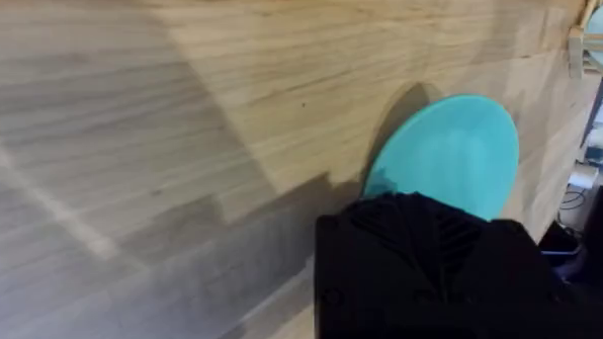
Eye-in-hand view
* **the spot at pixel (x=274, y=300) / the spot at pixel (x=191, y=235) distance (millimetres):** 63
* **farther target (the spot at pixel (x=191, y=235), the spot at pixel (x=3, y=260)):** spot at pixel (x=191, y=235)
* **the spot at pixel (x=558, y=261) or the spot at pixel (x=275, y=159) nearer camera:** spot at pixel (x=275, y=159)
* **distance between the spot at pixel (x=3, y=260) and the spot at pixel (x=275, y=159) (millimetres):** 87
